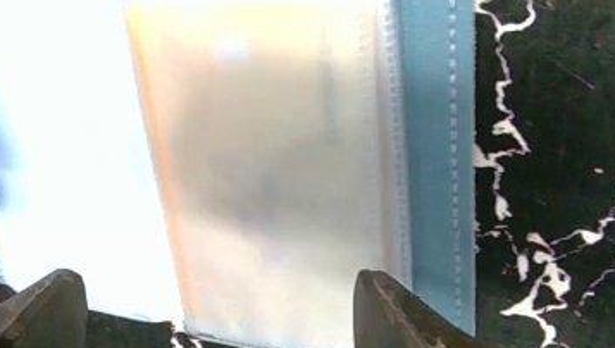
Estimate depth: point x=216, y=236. 0.19 m
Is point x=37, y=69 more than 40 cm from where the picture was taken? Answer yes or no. No
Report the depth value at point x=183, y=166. 0.19 m
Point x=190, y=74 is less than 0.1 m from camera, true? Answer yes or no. No
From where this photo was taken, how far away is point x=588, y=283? 0.16 m
